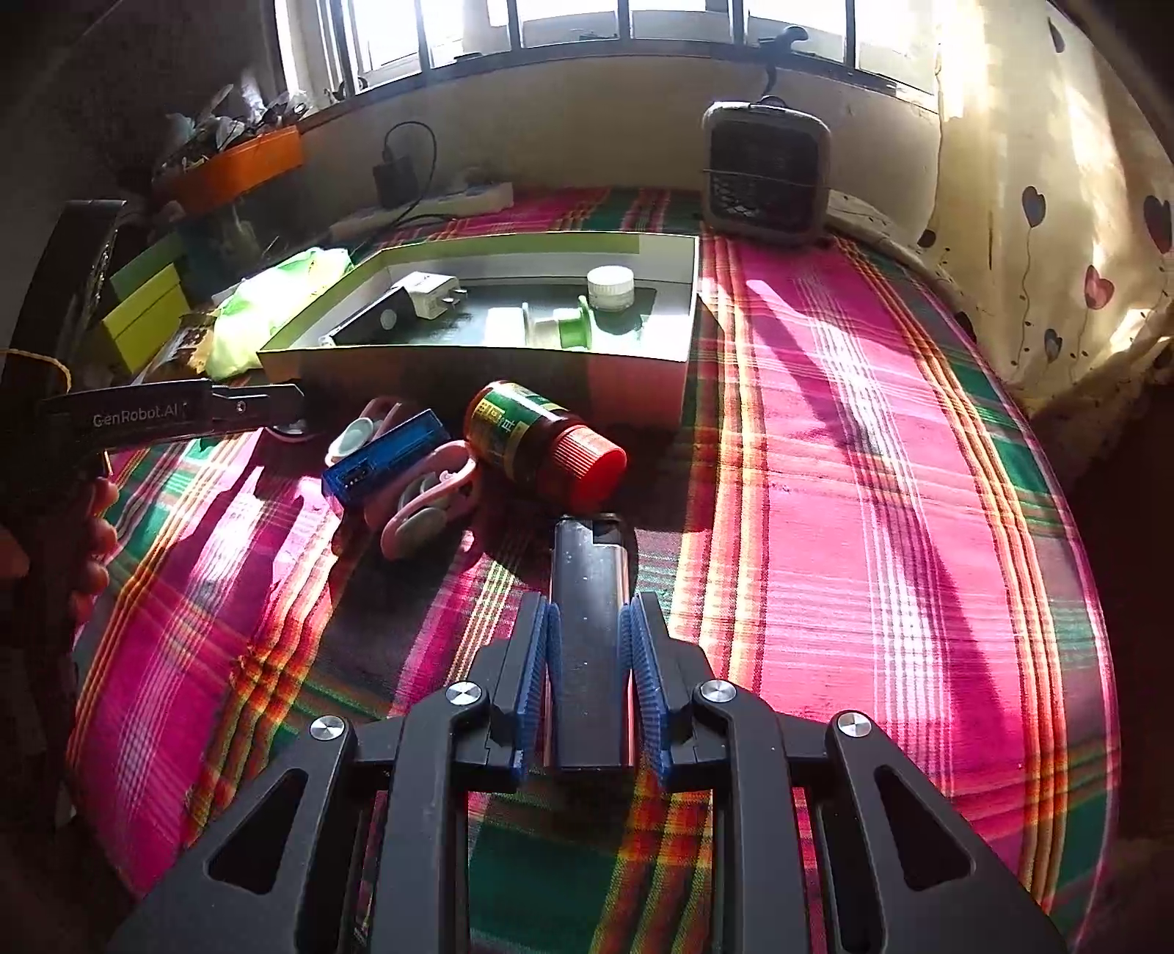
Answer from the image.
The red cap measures 2.5cm across.
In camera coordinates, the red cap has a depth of 14.0cm.
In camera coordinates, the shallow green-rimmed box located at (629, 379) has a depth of 17.0cm.
